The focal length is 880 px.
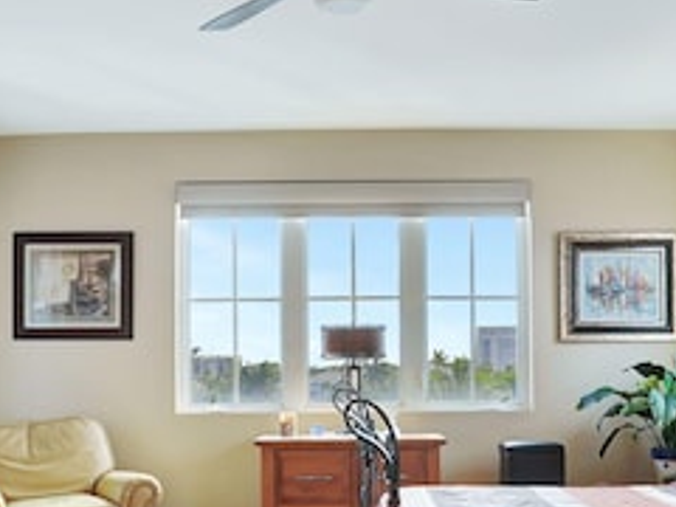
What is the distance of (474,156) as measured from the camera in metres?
5.51

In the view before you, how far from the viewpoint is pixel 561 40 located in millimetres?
4046

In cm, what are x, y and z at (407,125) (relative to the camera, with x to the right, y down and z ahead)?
(43, -75, 545)

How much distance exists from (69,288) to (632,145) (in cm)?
358

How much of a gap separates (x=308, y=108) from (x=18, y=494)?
8.79 feet

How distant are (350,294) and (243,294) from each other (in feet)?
2.20

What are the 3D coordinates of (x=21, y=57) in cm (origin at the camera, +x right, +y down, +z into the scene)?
(-146, -89, 429)

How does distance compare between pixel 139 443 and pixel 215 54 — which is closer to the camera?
pixel 215 54

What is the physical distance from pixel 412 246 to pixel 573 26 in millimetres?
1963

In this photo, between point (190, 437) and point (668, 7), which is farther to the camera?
point (190, 437)

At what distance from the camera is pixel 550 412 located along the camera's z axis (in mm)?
5309

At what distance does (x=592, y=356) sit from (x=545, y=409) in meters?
0.44

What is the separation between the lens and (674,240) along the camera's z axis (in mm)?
5374

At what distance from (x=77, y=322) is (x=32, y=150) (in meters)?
1.10

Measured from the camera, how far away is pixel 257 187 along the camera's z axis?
5520 millimetres

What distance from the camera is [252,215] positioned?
5.59 metres

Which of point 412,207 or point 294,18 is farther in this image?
point 412,207

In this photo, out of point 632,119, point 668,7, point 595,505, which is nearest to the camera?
point 595,505

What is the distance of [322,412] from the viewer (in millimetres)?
5393

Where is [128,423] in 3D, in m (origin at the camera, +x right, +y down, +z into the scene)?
(-1.28, 1.06, 5.40)

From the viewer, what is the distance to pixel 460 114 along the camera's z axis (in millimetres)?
5199

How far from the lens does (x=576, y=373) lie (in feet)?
17.5

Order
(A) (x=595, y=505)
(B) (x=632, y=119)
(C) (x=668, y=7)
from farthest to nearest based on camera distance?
(B) (x=632, y=119), (C) (x=668, y=7), (A) (x=595, y=505)
